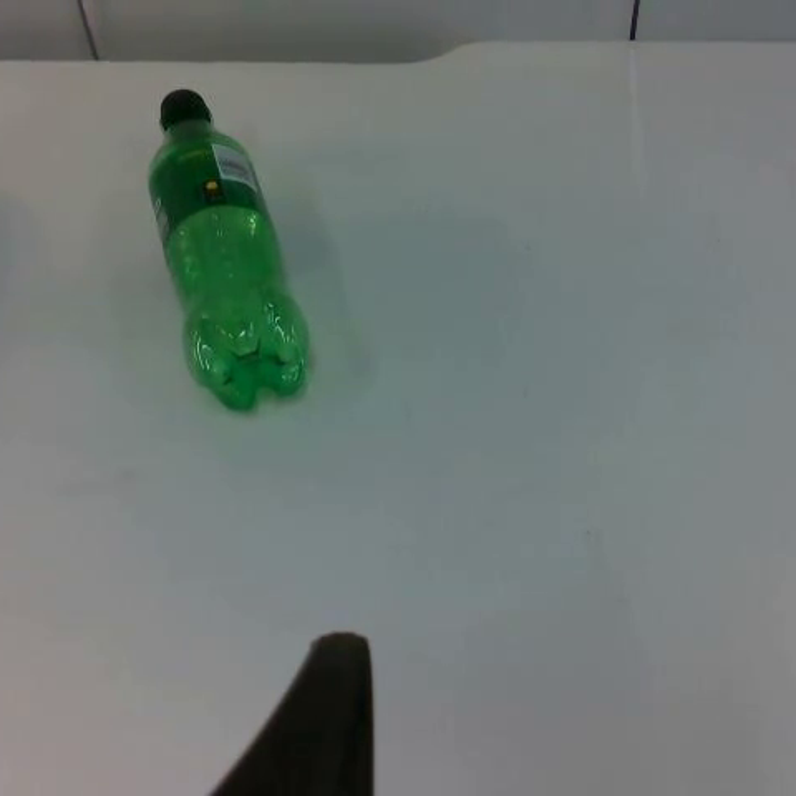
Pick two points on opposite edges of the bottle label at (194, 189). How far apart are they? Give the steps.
Actual span ~ 5.6 cm
Endpoints: (153, 202), (253, 172)
Apparent span = sqrt((253 - 153)**2 + (202 - 172)**2) = 104 px
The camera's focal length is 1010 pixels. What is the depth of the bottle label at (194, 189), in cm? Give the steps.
Distance from the camera = focal length * actual span / apparent span = 1010 * 5.6 / 104 = 54.4 cm
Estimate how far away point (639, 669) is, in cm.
41.8
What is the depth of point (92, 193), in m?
0.637
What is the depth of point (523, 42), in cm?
73.4
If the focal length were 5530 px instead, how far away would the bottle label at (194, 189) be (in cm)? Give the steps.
Distance from the camera = focal length * actual span / apparent span = 5530 * 5.6 / 104 = 297.8 cm
